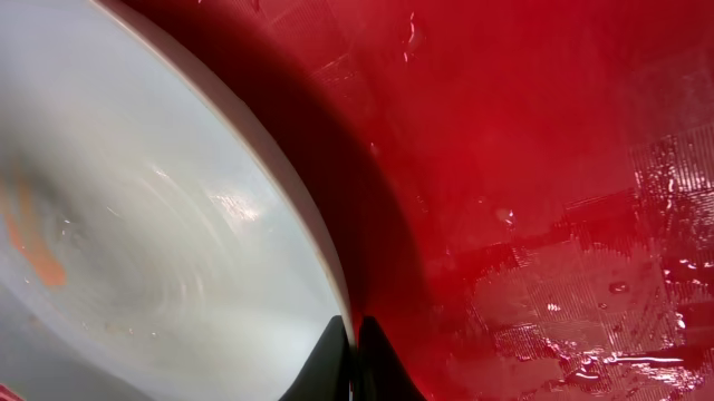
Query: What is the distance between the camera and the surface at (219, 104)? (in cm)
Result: 8.0 cm
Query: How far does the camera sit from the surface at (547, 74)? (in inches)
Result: 2.5 in
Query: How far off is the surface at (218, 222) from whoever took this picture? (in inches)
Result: 3.9 in
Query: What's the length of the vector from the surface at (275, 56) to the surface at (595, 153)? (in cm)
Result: 6.6 cm
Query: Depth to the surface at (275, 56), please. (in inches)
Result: 3.0 in
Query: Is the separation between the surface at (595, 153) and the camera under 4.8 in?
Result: yes
